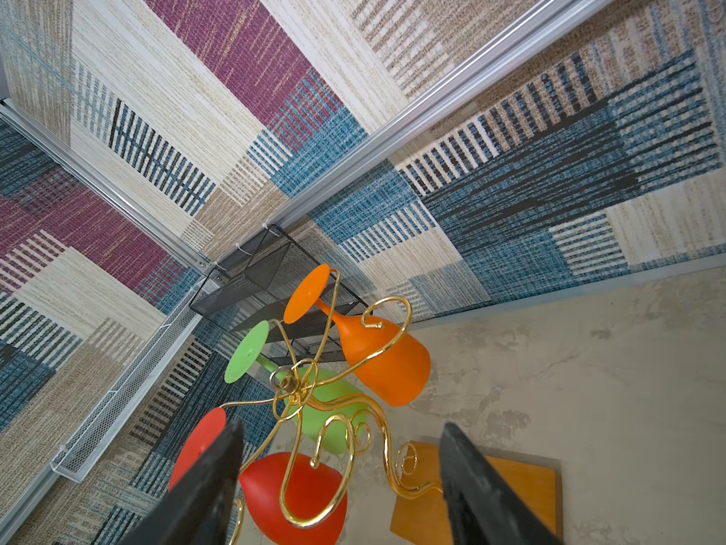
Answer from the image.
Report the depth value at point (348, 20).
36.8 cm

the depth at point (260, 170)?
56.9 cm

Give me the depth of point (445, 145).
45.5 cm

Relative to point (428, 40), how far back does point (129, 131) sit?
21.4 cm

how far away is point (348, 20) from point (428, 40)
10.0 cm

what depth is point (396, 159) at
49.1 cm

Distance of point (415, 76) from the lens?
39.9 cm

